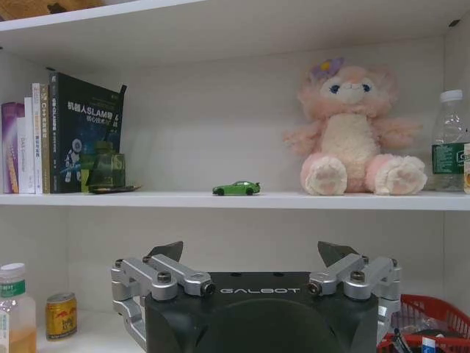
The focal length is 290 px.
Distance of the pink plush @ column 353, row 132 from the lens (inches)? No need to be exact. Depth: 21 in.
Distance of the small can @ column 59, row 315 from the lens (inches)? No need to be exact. Depth: 26 in.
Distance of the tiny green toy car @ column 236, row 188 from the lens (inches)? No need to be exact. Depth: 19 in.
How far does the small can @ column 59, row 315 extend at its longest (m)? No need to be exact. 0.10 m.
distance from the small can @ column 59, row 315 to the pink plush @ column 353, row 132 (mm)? I'd say 754 mm.
